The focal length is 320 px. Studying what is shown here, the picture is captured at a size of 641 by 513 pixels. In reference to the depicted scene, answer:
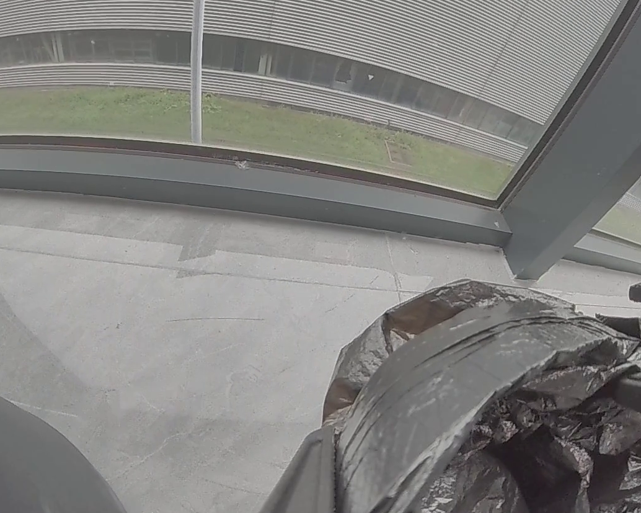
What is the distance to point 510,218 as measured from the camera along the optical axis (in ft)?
1.870

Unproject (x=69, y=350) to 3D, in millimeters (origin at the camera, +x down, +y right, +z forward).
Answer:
(104, -287, 306)

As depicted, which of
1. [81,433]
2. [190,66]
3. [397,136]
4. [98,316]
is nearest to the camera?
[81,433]

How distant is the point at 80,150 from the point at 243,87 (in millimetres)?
284

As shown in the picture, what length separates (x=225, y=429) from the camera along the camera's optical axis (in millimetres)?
301

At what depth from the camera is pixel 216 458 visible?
0.281m

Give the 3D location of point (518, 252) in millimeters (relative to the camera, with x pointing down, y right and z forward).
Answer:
(-10, 368, 543)

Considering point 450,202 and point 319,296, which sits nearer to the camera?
point 319,296

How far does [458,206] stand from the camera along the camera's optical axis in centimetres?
56.7

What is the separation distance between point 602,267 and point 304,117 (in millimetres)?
814

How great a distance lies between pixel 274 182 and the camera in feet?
1.600

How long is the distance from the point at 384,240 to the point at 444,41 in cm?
32.1

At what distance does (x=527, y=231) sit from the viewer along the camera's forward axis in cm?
52.7

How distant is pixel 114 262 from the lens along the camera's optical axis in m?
0.391

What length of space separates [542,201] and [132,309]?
650 millimetres

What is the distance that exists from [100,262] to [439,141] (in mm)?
551

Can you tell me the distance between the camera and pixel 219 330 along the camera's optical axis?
37.0 centimetres

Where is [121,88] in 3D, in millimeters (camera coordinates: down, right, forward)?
(-256, -305, 418)

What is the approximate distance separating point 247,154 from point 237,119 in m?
0.056

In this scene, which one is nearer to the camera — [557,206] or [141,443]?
[141,443]

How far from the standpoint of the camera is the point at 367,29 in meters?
0.387

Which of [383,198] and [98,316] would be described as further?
[383,198]

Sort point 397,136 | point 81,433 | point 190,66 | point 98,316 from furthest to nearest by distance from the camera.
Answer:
point 397,136, point 190,66, point 98,316, point 81,433
